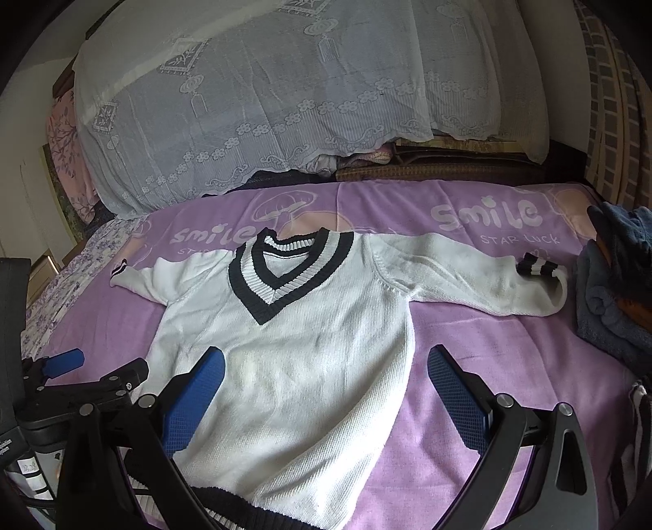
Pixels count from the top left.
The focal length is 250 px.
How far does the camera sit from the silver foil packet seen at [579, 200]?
Not in frame
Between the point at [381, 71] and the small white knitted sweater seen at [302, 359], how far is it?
695 mm
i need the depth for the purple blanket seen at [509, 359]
195 mm
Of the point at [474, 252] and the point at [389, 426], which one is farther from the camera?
The point at [474, 252]
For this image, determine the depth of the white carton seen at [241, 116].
Not in the image
